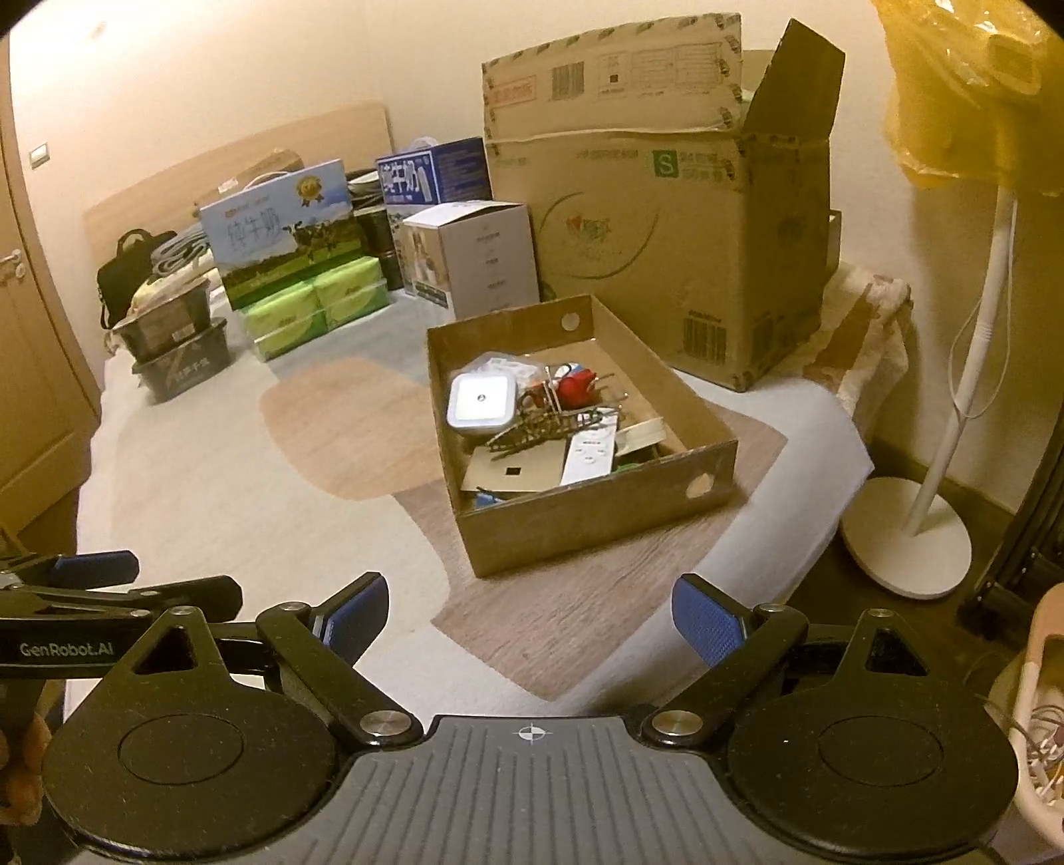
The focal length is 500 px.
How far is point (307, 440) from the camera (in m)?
0.54
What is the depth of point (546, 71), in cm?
45.2
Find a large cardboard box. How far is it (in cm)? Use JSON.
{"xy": [699, 235], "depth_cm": 42.9}
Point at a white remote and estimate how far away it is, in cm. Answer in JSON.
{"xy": [589, 458], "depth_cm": 41.8}
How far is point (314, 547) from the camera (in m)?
0.40
